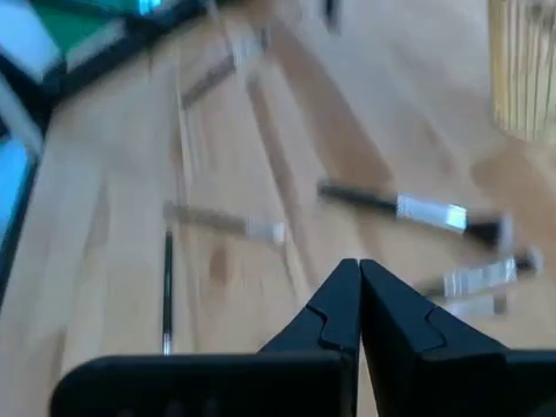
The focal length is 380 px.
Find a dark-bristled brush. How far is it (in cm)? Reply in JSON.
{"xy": [487, 229], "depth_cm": 22.4}
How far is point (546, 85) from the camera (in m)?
0.218
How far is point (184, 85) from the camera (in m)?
0.471
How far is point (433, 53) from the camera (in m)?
0.329
